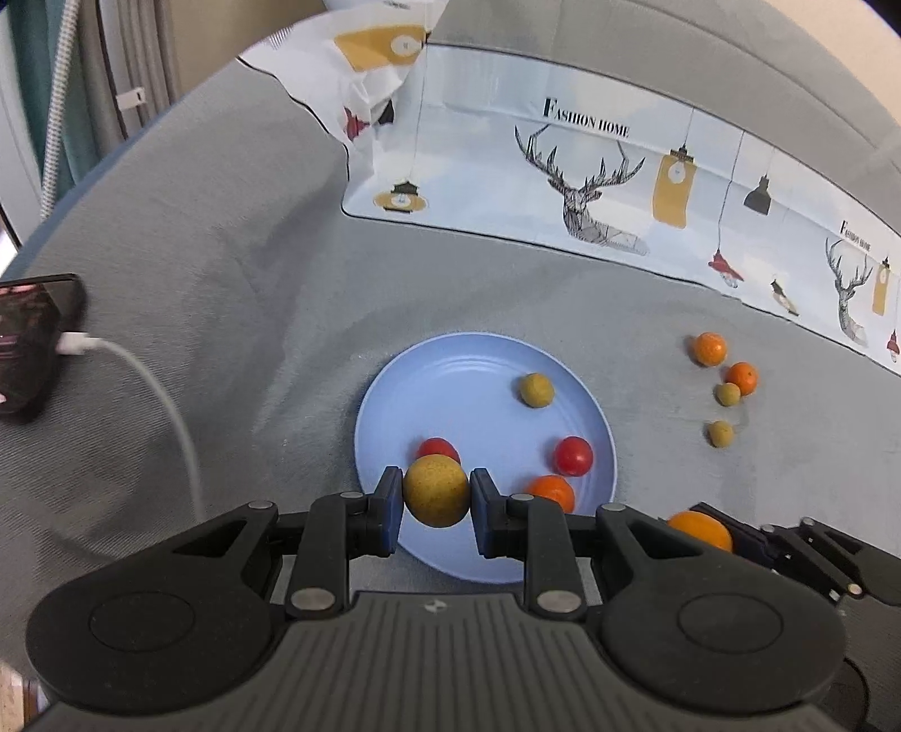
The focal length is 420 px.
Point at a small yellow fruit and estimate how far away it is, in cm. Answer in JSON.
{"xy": [721, 433], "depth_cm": 33.5}
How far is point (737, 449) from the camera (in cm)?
34.1
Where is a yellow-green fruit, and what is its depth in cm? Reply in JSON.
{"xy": [436, 486], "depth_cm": 13.3}
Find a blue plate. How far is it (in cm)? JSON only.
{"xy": [451, 387], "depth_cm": 32.8}
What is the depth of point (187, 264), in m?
0.199
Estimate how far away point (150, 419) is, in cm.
16.2
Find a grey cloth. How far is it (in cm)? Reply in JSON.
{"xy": [217, 253], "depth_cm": 21.8}
